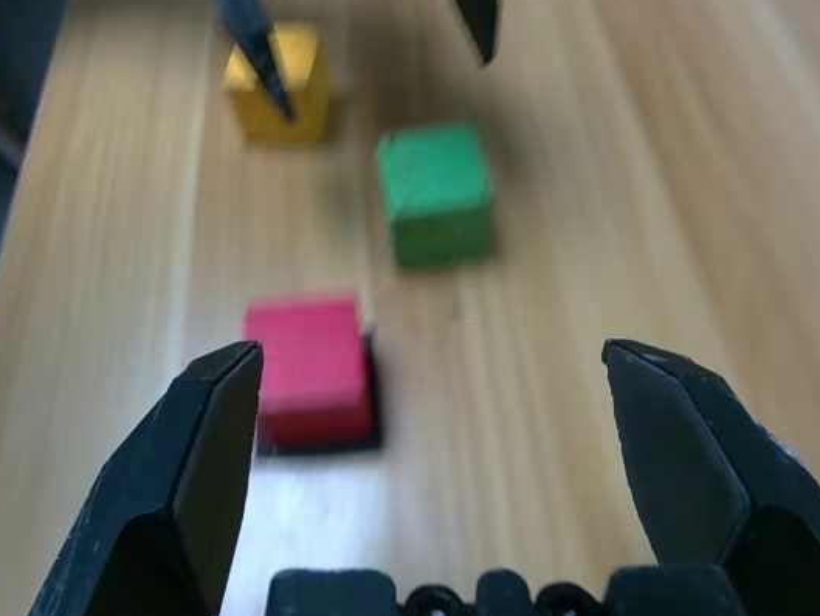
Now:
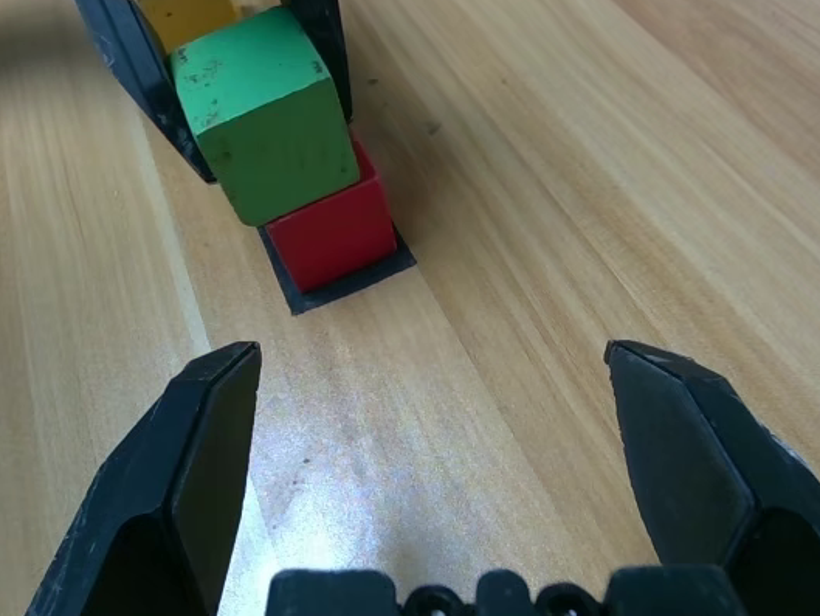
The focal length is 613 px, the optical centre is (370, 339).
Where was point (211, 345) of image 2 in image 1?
hidden
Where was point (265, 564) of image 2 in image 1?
out of view
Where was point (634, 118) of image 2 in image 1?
[672, 342]
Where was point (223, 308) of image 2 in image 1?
hidden
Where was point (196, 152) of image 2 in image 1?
moved
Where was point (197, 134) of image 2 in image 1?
moved
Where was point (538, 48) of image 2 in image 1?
[611, 224]
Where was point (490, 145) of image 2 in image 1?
[524, 316]
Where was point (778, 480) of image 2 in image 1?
on the gripper
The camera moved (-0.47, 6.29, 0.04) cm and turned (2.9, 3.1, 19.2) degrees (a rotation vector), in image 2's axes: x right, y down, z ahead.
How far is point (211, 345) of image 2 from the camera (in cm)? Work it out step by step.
Match in image 1: hidden, so can't triangulate
Estimated depth ≈ 21.5 cm
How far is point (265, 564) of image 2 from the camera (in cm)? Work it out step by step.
Match in image 1: out of view, so can't triangulate
Estimated depth ≈ 17.4 cm
